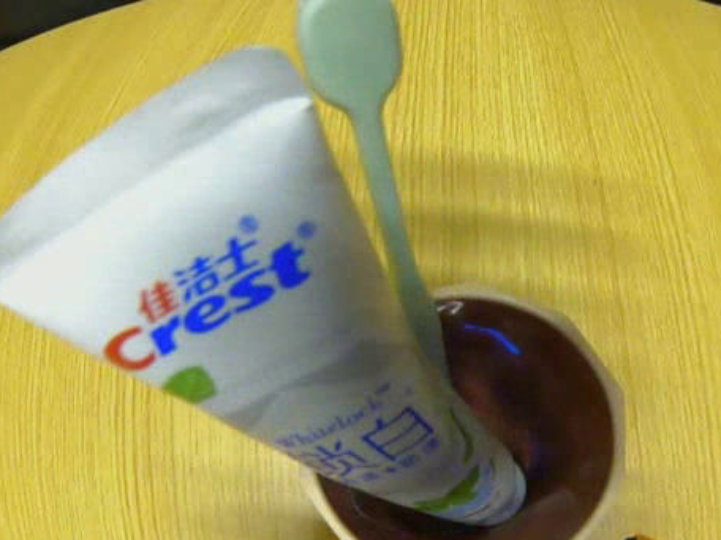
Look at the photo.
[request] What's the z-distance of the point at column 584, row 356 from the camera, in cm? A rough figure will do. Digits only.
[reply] 13
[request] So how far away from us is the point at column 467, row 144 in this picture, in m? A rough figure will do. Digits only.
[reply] 0.27
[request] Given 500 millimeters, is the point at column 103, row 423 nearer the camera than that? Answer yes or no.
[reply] Yes
